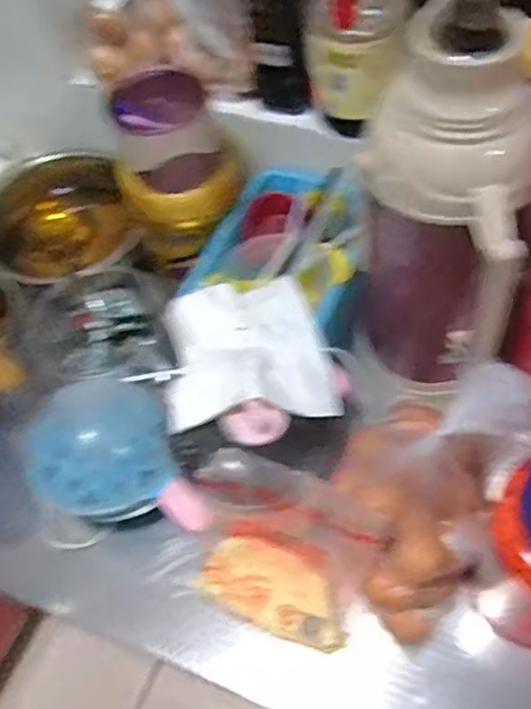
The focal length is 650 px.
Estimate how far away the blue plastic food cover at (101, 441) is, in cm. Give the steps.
Edges: (25, 469), (180, 469)
True span ~ 16.0 cm
Span in pixels = 180 - 25 = 155 px
Distance from the camera = focal length * true span / span in pixels = 650 * 16.0 / 155 = 67.1 cm
